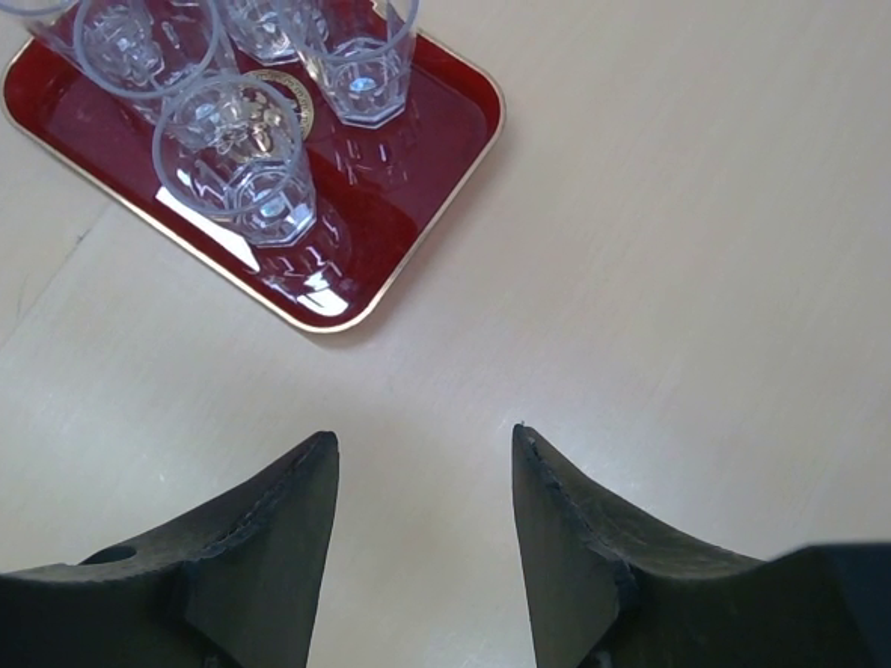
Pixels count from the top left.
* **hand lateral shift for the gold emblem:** 3.1in to the left
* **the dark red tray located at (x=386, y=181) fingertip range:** 8.3in
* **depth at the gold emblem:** 13.0in
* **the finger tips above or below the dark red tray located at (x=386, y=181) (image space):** below
